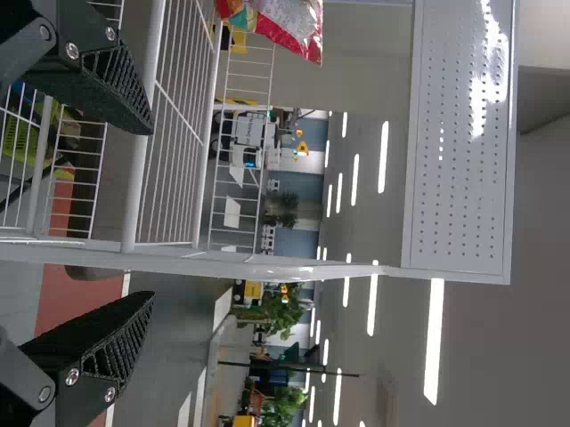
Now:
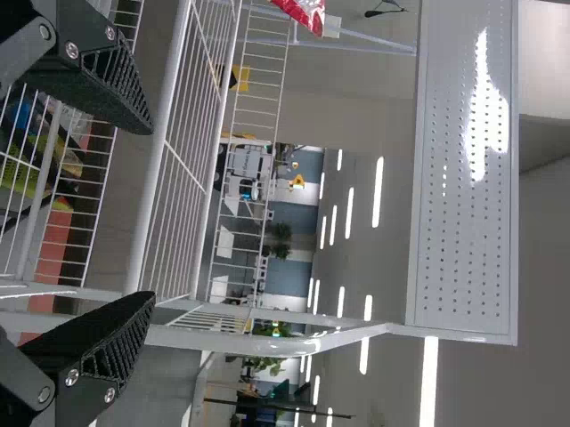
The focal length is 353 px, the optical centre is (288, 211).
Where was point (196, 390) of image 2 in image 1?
[210, 353]
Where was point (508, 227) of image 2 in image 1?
[504, 171]
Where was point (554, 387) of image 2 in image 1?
[554, 339]
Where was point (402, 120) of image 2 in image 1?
[405, 78]
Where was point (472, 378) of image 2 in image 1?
[475, 334]
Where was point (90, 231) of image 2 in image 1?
[95, 187]
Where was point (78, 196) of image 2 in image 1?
[81, 152]
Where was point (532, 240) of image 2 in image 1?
[537, 198]
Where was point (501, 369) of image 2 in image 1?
[504, 325]
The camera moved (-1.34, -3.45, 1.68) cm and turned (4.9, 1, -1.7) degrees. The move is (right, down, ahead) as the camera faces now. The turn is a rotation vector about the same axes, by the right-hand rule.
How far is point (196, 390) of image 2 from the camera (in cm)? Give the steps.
Same point in image 1: (210, 353)
Lens distortion: small
Corrected for the turn = (210, 353) rotated by (-4.9, -1, 1.7) degrees = (195, 387)
Parallax in y = 387 - 390 = -3 px, too small to triangulate
Estimated depth ≈ 553.7 cm
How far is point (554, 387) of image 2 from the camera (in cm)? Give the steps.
Same point in image 1: (554, 339)
Lens distortion: small
Corrected for the turn = (554, 339) rotated by (-4.9, -1, 1.7) degrees = (549, 380)
Parallax in y = 380 - 387 = -7 px, too small to triangulate
Estimated depth ≈ 197.8 cm
